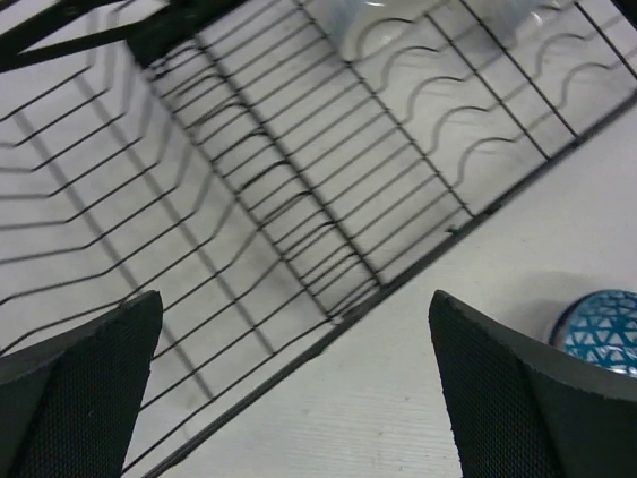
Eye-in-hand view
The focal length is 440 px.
[request] Which is further off, the point at (567, 43) or the point at (394, 443)?
[reply] the point at (567, 43)
[request] Looking at this photo, what's the depth of the point at (189, 198) (cm)? A rough figure will do.
[reply] 38 cm
[request] The point at (411, 207) — depth (cm)? A rough figure will do.
[reply] 39 cm
[request] Between the point at (162, 61) and the point at (567, 43), what's the distance (cm)? A rough figure will do.
[reply] 38 cm
[request] How far off is the point at (381, 334) from the point at (189, 198) (cm)? A rough figure will do.
[reply] 20 cm
[request] From the point at (411, 207), how far is the point at (144, 160) (cm)? A rough figure will do.
[reply] 24 cm
[request] Could you estimate how far the point at (162, 61) is from the camera (cm)? A rough figure will do.
[reply] 39 cm
